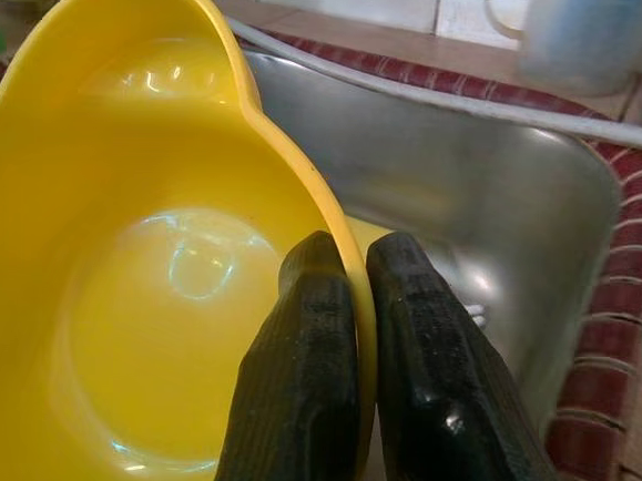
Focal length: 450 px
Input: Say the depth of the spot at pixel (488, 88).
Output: roughly 272 mm
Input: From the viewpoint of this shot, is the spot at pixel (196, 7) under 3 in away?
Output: no
